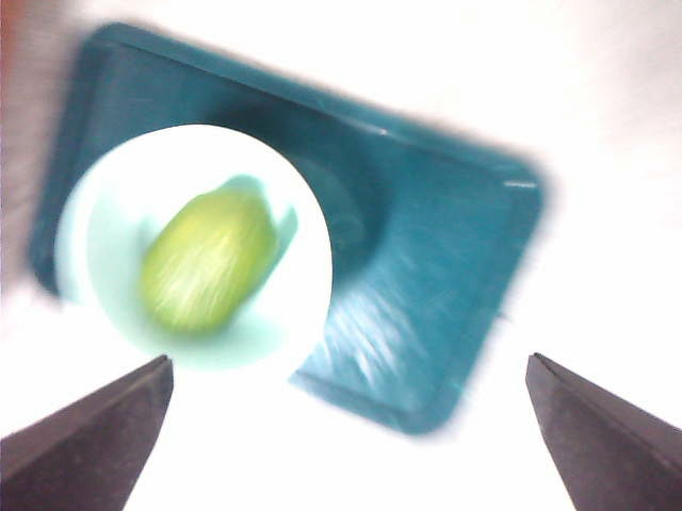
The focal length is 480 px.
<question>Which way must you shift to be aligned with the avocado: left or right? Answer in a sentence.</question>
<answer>That's left.</answer>
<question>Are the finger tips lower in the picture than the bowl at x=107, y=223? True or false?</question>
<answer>True.</answer>
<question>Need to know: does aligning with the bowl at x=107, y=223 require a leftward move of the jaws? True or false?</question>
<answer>true</answer>
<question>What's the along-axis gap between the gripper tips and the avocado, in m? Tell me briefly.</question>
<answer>Approx. 0.093 m.</answer>
